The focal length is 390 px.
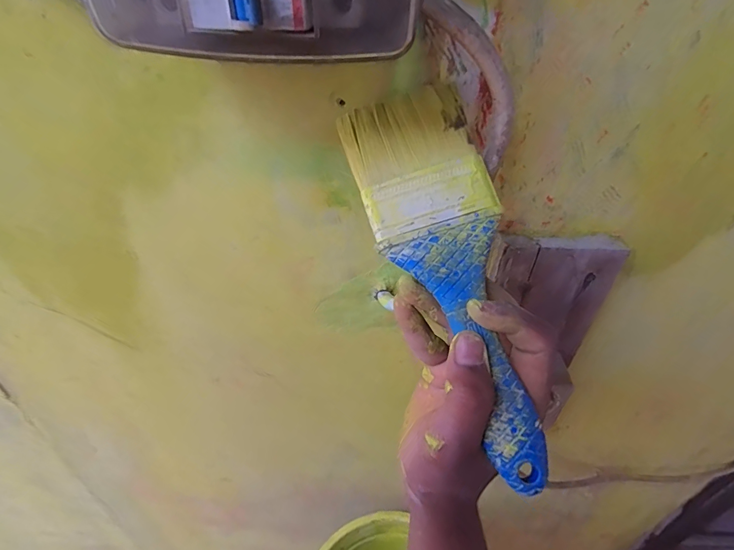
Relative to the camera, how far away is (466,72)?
0.772 ft

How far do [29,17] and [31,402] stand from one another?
0.432m

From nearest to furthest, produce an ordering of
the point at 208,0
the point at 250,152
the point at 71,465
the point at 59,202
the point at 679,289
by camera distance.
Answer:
the point at 208,0 → the point at 250,152 → the point at 59,202 → the point at 679,289 → the point at 71,465

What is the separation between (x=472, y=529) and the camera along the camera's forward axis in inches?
10.03

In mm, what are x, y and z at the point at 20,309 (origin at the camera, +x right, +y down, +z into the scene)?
(-327, 32, 371)

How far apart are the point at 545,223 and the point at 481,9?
15.4 centimetres

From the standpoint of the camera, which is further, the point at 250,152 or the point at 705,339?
the point at 705,339

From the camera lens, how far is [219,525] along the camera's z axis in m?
0.671

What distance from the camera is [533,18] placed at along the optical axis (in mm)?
218

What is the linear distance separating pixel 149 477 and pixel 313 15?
2.073 ft

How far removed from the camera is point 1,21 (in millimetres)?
220

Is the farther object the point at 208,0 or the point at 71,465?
the point at 71,465

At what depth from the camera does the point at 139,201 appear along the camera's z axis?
295 mm

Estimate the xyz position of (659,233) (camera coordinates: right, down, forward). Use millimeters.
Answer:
(226, -32, 303)

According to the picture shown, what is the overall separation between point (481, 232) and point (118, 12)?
0.196m

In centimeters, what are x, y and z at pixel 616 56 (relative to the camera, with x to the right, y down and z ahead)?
(14.6, -12.8, 22.9)

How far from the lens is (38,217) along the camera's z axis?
0.307 m

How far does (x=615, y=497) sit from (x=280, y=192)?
0.665m

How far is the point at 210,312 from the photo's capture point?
0.362 meters

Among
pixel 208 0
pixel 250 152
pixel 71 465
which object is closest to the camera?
pixel 208 0

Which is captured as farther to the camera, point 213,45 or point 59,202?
point 59,202

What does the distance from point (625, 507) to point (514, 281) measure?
22.16 inches

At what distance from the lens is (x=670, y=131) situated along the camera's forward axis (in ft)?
0.843
